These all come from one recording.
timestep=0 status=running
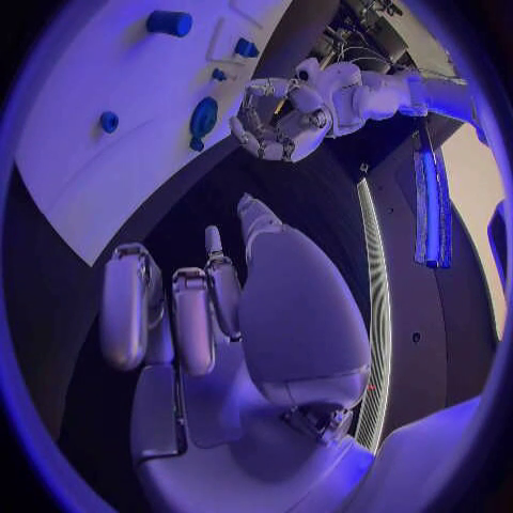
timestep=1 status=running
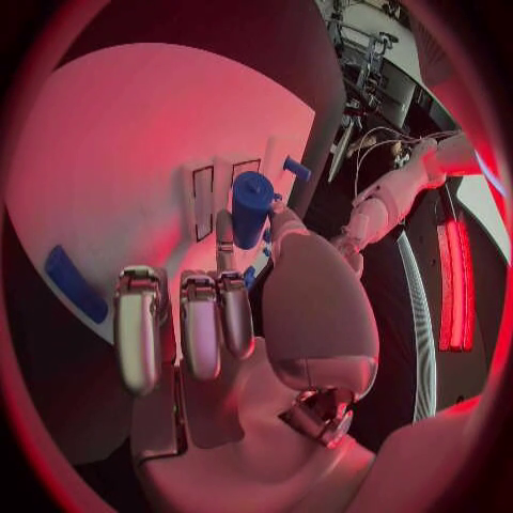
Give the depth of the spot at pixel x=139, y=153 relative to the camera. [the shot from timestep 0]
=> It's about 12.8 cm away.
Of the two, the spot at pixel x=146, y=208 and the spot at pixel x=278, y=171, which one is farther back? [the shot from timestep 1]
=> I think the spot at pixel x=278, y=171.
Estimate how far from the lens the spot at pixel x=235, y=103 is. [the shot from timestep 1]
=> Roughly 9.4 cm from the viewpoint.
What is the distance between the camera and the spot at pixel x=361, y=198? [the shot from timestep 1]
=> Depth: 31.7 cm.
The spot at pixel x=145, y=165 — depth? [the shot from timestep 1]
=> The depth is 6.6 cm.
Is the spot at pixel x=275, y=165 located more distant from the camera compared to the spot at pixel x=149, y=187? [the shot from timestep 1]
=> yes
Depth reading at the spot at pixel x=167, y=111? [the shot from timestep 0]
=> Depth: 12.7 cm.
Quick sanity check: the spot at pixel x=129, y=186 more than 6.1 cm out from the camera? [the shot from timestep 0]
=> yes
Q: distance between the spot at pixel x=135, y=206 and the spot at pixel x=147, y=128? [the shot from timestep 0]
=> About 10.2 cm apart.
